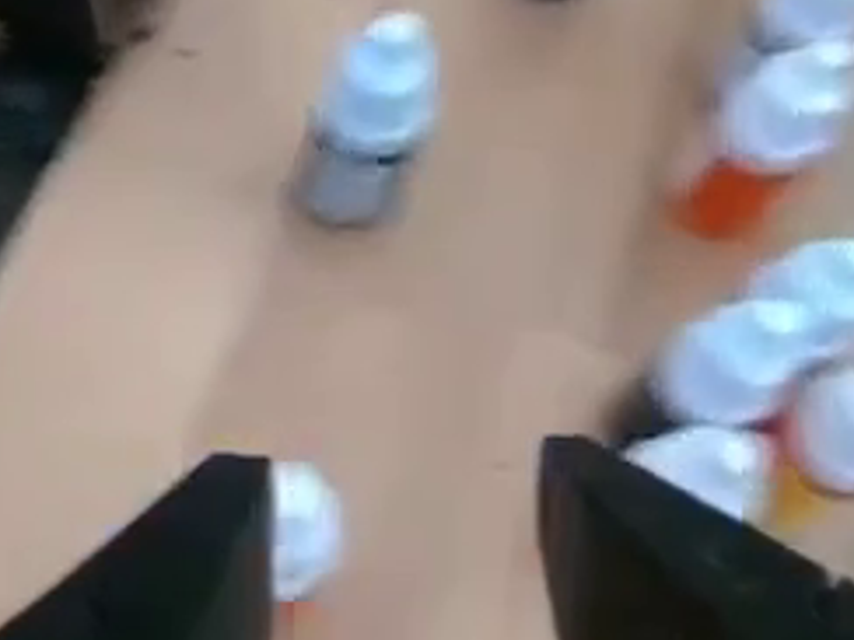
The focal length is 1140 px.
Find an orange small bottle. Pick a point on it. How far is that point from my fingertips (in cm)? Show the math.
Where the fingertips would meet: at (411, 478), depth ≈ 10.9 cm
Orange small bottle: at (778, 120), depth ≈ 19.5 cm
Ahead = object depth − fingertip depth = 19.5 − 10.9 = 8.6 cm
Right of the fingertips ≈ 7.2 cm
Down from the fingertips ≈ -4.7 cm
Distance = √(ahead² + right² + down²) = √(8.6² + 7.2² + (-4.7)²) = 12.2 cm
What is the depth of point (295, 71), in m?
0.231
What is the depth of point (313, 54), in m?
0.234
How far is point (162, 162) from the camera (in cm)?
21.8
